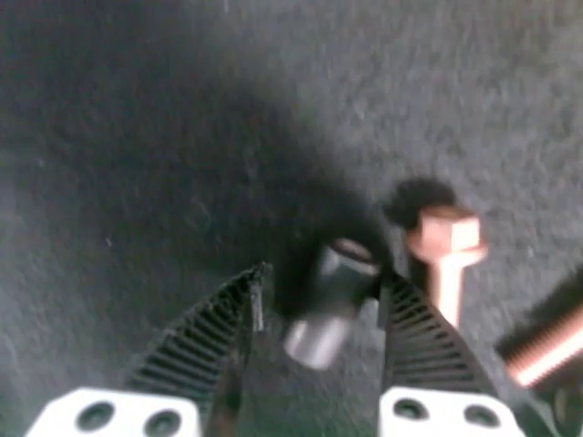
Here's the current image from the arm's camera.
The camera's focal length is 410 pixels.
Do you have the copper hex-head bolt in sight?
yep
